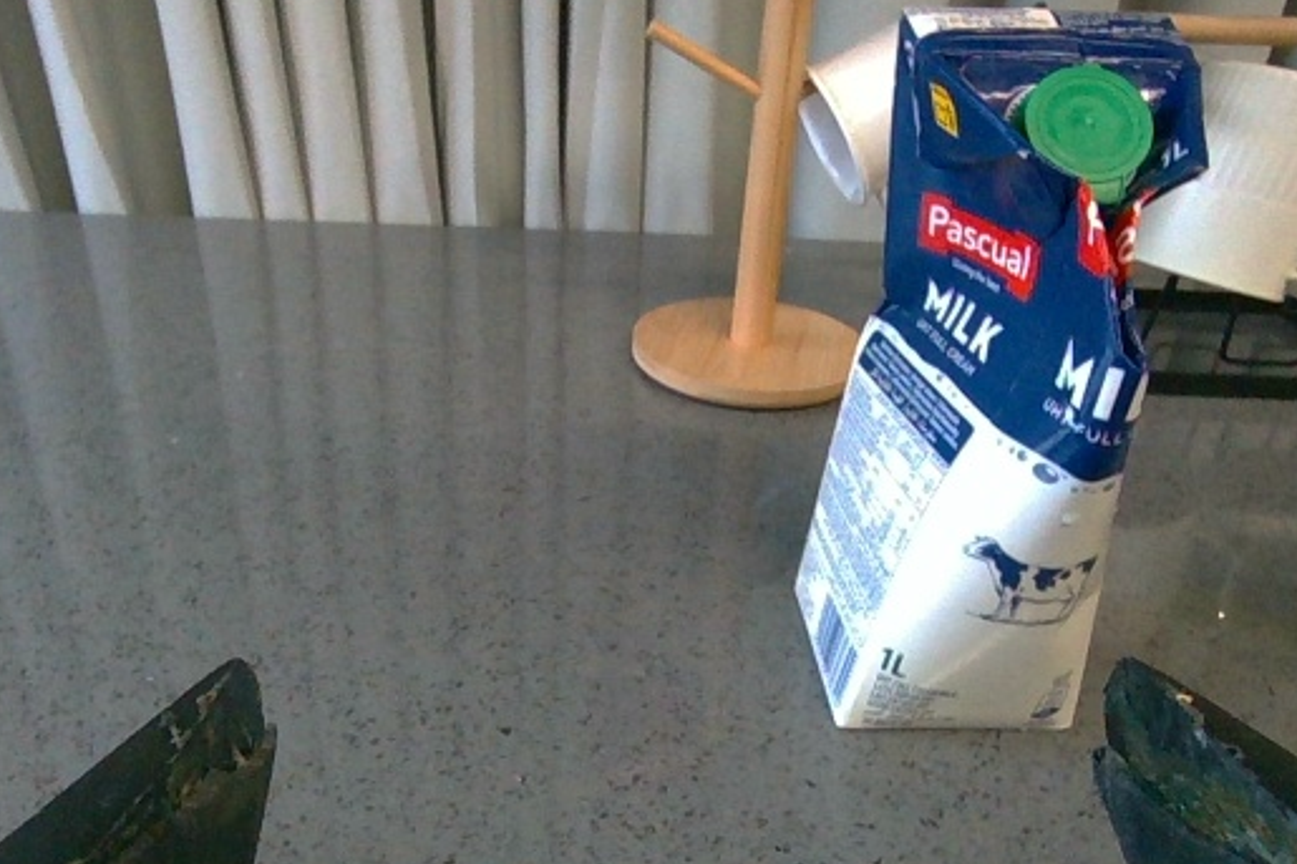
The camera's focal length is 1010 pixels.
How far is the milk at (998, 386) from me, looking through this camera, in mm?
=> It's roughly 248 mm from the lens.
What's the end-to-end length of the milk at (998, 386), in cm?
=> 19.4 cm, roughly.
